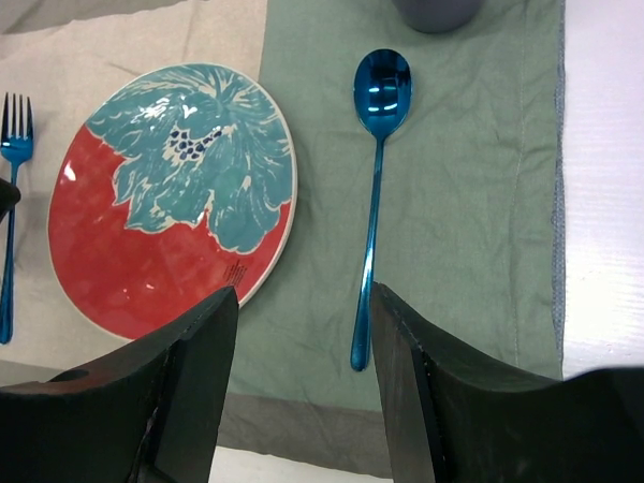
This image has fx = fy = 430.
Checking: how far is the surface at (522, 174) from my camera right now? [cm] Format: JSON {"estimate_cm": 25.5}
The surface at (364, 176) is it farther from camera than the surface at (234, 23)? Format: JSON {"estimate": false}
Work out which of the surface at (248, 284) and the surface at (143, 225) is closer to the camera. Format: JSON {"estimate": "surface at (248, 284)"}
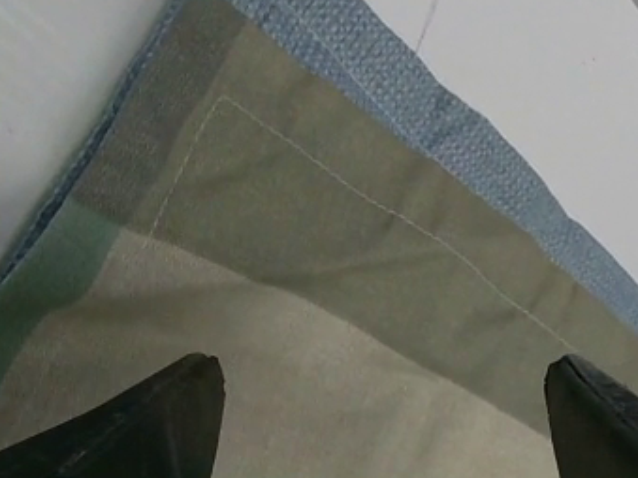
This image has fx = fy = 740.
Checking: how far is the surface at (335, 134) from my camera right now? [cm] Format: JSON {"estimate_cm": 19.1}
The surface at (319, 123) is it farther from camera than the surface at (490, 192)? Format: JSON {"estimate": false}
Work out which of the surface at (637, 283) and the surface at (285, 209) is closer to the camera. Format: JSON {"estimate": "surface at (285, 209)"}
